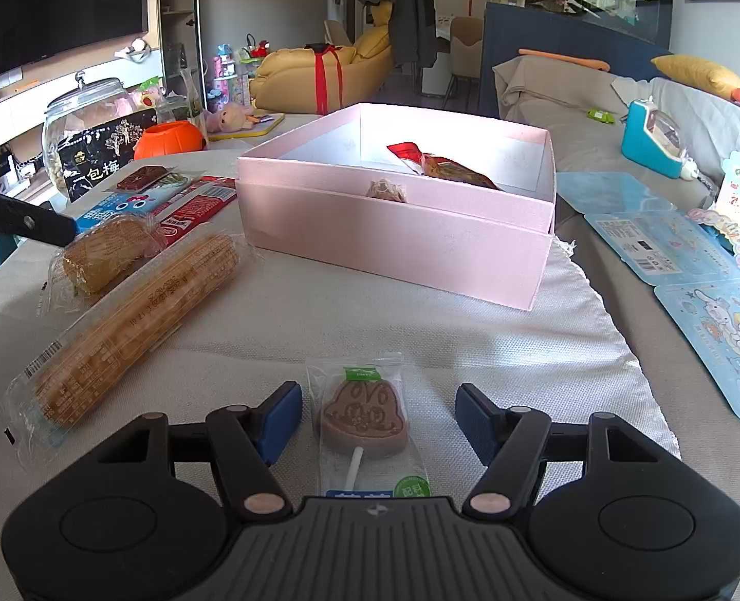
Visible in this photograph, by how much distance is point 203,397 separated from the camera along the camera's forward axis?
161 millimetres

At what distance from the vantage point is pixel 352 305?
0.211 metres

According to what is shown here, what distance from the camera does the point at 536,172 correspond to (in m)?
0.325

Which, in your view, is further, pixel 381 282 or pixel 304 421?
pixel 381 282

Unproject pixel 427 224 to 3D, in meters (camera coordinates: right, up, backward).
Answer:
(0.030, 0.040, -0.198)

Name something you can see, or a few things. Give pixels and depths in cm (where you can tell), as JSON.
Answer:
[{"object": "wrapped chocolate lollipop", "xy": [365, 417], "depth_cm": 14.3}, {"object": "glass jar", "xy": [85, 124]}, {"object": "open pink box", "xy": [398, 227], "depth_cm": 20.5}, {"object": "packed corn cob", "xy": [136, 324], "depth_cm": 16.7}, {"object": "orange bowl", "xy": [169, 139], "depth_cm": 58.9}, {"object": "red snack bag", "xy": [439, 165], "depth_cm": 27.4}]

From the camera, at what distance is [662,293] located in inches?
13.76

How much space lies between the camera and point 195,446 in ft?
0.262

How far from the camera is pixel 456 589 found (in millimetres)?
38

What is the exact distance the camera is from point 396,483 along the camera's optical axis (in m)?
0.125

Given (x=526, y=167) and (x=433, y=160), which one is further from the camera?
(x=526, y=167)

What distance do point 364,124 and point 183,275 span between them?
25.2 centimetres

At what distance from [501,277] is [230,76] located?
344.8 cm

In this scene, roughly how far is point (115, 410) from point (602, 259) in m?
0.525

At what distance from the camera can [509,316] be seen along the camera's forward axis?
0.661 feet

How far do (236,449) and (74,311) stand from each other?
212mm

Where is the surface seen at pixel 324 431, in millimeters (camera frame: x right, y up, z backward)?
(-18, -51, -143)

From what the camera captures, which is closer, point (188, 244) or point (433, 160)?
point (188, 244)
